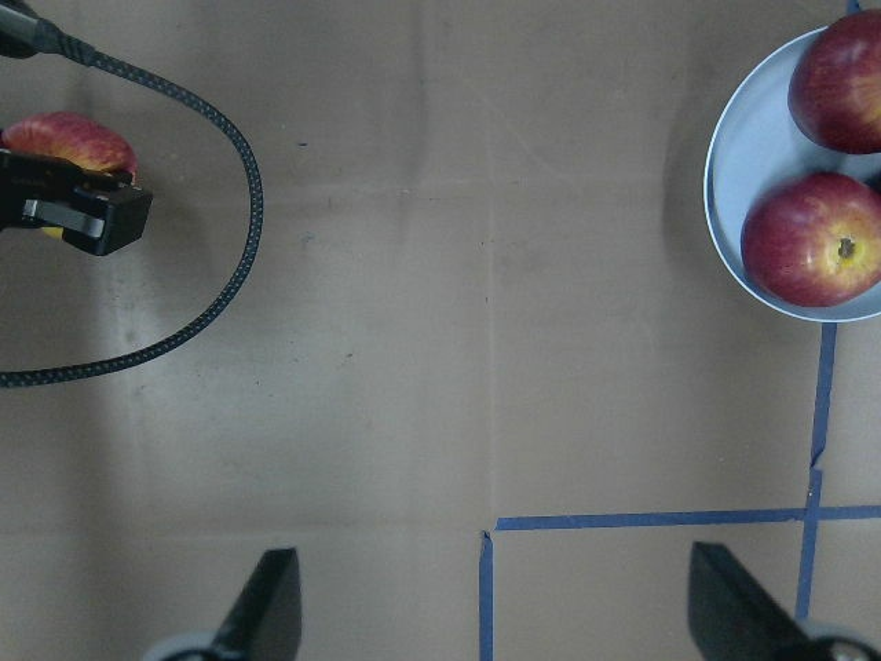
<question>As a diptych made by cutting this image in two, which panel omits the apple located at (812, 233), left or right?</question>
<answer>left</answer>
<question>To bring the plate located at (760, 150) to the middle of the view, should the viewport pan right or left?</question>
<answer>right</answer>
<question>If the photo were mistakenly rotated 180 degrees and then flipped top-to-bottom, which side of centre would the plate located at (760, 150) be on, right or left?</question>
<answer>left</answer>
